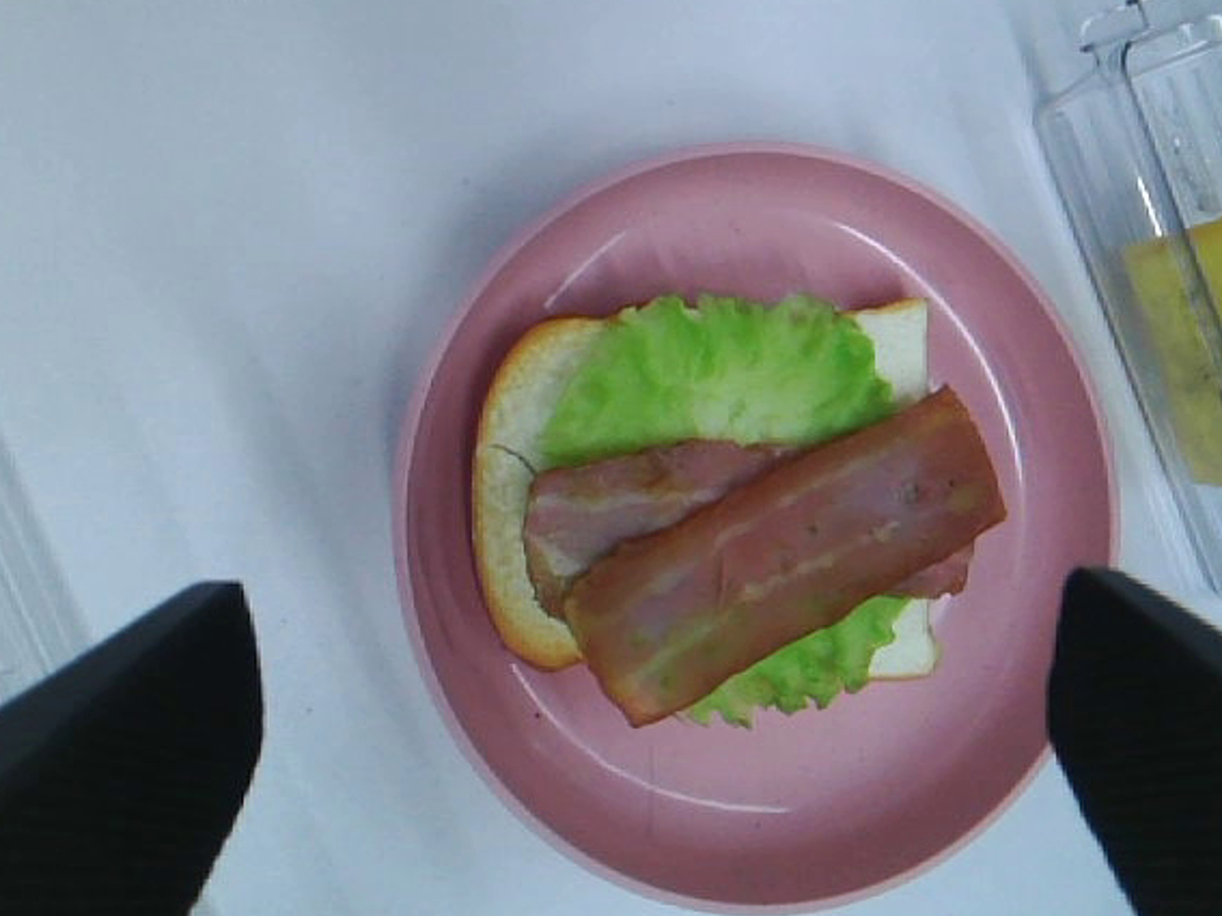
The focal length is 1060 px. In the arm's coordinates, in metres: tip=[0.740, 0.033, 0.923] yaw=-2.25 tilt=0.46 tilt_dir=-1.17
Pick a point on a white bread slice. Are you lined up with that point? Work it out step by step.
White bread slice: at (511, 462)
Going straight down, the gripper lands at: (501, 514)
Gap right in the picture ≈ 0.003 m
Gap up in the picture ≈ 0.014 m
Picture right, in the arm's axes = (cos(yaw), sin(yaw)) = (cos(-2.25), sin(-2.25)) = (-0.628, -0.778)
Picture up, in the arm's axes = (-sin(yaw), cos(yaw)) = (0.778, -0.628)
Move = gap right · picture right + gap up · picture up = 0.003 · (-0.628, -0.778) + 0.014 · (0.778, -0.628) = (0.009, -0.011) m
New position = tip + move = (0.740, 0.033) + (0.009, -0.011) = (0.749, 0.022) m
Distance to move = √(0.009² + (-0.011)²) = 0.014 m
Lined up (within 0.02 m)? 0.014 < 0.02, so yes
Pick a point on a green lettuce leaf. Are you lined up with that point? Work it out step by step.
Green lettuce leaf: at (703, 363)
Going straight down, the gripper lands at: (501, 514)
Gap right in the picture ≈ 0.054 m
Gap up in the picture ≈ 0.041 m
Picture right, in the arm's axes = (cos(yaw), sin(yaw)) = (cos(-2.25), sin(-2.25)) = (-0.628, -0.778)
Picture up, in the arm's axes = (-sin(yaw), cos(yaw)) = (0.778, -0.628)
Move = gap right · picture right + gap up · picture up = 0.054 · (-0.628, -0.778) + 0.041 · (0.778, -0.628) = (-0.002, -0.068) m
New position = tip + move = (0.740, 0.033) + (-0.002, -0.068) = (0.738, -0.035) m
Distance to move = √((-0.002)² + (-0.068)²) = 0.068 m
Lined up (within 0.02 m)? 0.068 ≥ 0.02, so no
